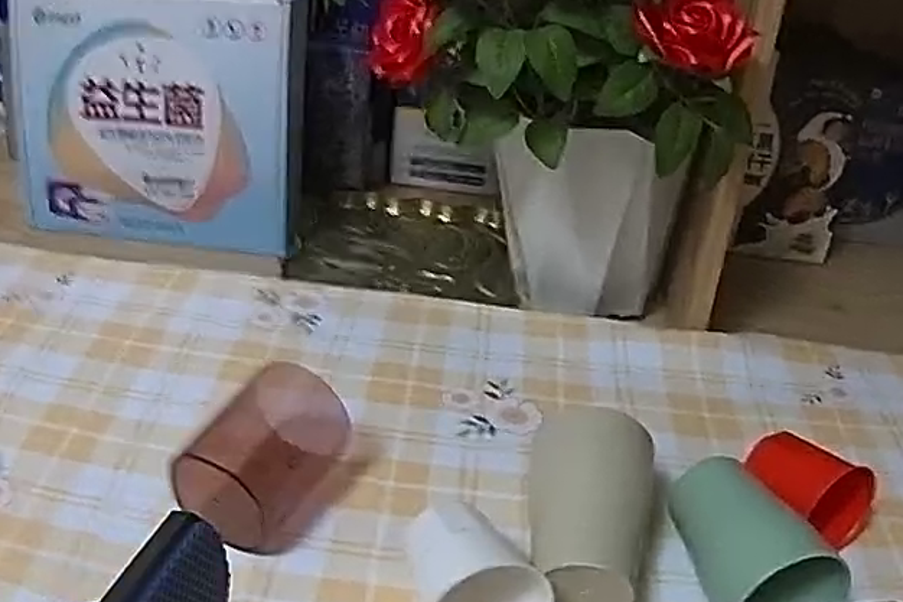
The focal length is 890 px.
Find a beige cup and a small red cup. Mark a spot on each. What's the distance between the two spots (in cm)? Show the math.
Beige cup: at (589, 461), depth ≈ 47.5 cm
Small red cup: at (821, 487), depth ≈ 48.8 cm
Offset across the image ≈ 13.6 cm
Depth offset = 48.8 - 47.5 = 1.3 cm
Straight-line distance = √(offset across the image² + depth offset²) = √(13.6² + 1.3²) = 13.7 cm
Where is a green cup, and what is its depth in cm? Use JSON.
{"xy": [749, 546], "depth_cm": 43.2}
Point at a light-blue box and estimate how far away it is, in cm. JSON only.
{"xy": [156, 90], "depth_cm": 70.7}
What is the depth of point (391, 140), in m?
0.939
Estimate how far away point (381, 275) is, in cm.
79.1
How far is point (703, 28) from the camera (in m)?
0.563
